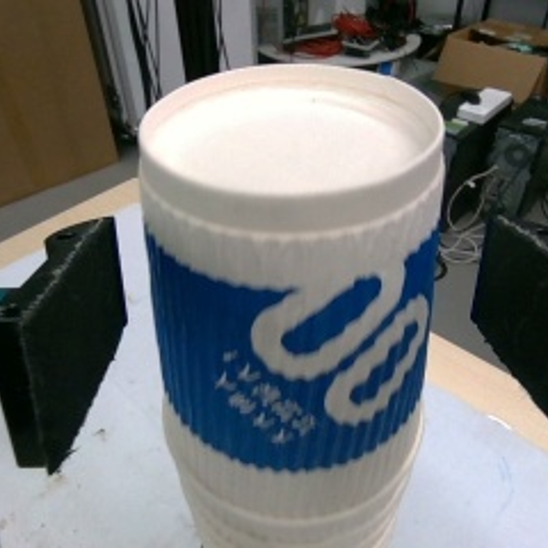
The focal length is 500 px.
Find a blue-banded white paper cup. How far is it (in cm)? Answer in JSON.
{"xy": [291, 170], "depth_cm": 9.3}
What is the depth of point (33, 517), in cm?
39.5
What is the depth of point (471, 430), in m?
0.435
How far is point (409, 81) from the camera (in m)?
2.747
